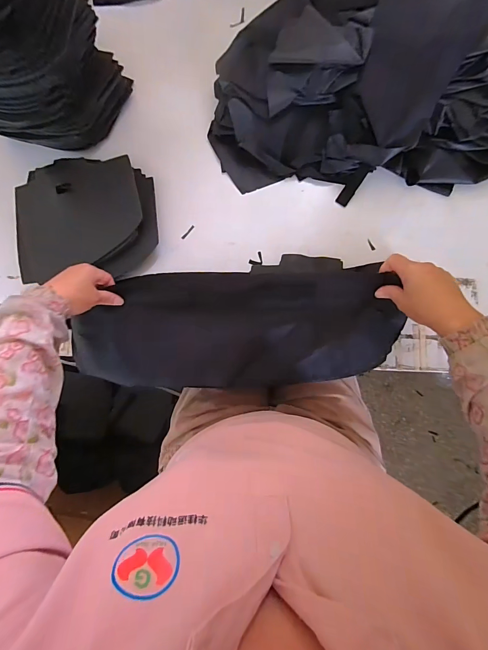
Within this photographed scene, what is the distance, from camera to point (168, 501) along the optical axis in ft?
0.936

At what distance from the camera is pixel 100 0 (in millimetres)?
644

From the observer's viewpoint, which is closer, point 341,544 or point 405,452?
point 341,544

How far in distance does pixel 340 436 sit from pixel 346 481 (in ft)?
0.648

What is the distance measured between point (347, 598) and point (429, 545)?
8.2cm

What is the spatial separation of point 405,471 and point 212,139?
49.27 inches

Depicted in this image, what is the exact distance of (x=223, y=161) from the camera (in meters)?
0.582

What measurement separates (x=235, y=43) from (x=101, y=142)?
29.0 cm

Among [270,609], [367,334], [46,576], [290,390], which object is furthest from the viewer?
[290,390]

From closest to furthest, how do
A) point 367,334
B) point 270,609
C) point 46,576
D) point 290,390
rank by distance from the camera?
1. point 270,609
2. point 46,576
3. point 367,334
4. point 290,390

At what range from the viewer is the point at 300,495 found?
0.283 metres

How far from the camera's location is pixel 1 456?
312 mm

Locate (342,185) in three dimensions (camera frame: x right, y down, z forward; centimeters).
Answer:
(16.9, -24.0, 55.2)

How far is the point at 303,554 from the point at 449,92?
0.608 meters

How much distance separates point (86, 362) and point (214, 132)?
0.464 m

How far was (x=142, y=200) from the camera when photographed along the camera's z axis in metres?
0.558

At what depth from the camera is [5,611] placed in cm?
20.0

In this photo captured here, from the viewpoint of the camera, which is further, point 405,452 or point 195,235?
point 405,452

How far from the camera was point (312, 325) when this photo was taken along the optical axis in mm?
505

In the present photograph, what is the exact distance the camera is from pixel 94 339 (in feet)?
1.769

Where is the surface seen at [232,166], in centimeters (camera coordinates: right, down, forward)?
(-2.1, -28.6, 58.0)

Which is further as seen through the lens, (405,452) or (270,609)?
(405,452)

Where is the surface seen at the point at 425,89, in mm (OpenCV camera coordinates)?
(255, -332, 454)
